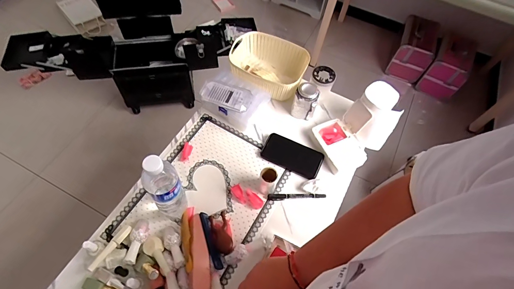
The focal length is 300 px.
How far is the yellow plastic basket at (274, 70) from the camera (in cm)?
87.3
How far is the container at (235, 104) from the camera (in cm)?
80.7
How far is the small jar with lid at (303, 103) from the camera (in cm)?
80.6
